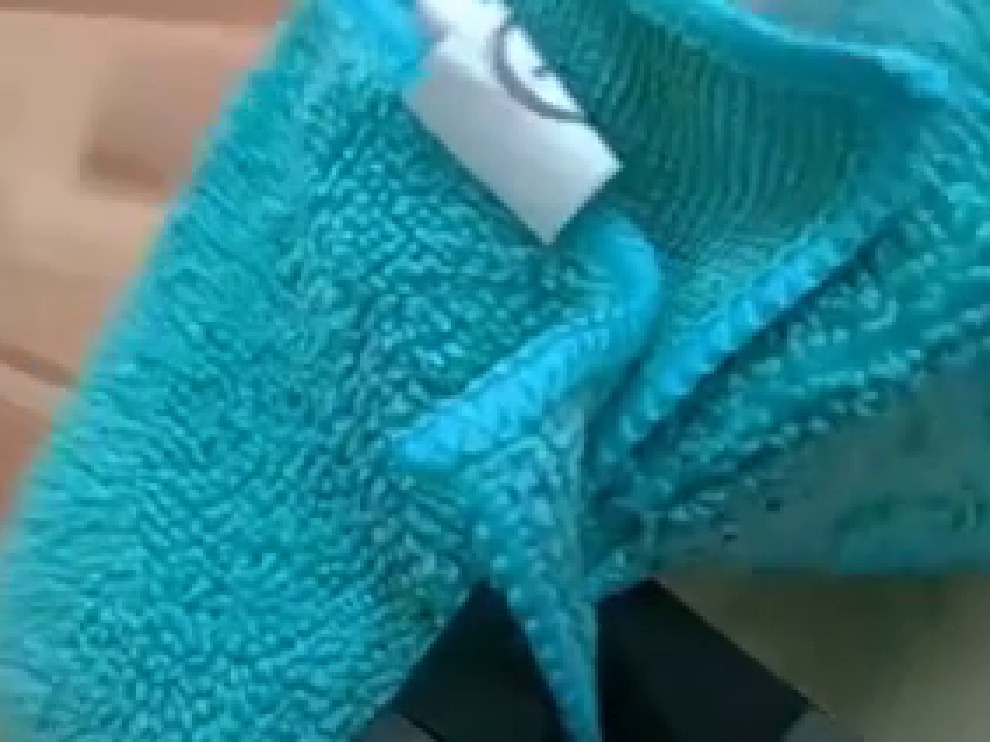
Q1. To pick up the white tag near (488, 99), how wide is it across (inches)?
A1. 0.5 in

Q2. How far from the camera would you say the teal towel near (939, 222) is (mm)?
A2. 95 mm

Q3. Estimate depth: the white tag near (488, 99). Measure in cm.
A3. 10.6 cm

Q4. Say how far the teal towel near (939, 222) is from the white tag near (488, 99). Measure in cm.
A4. 4.1 cm

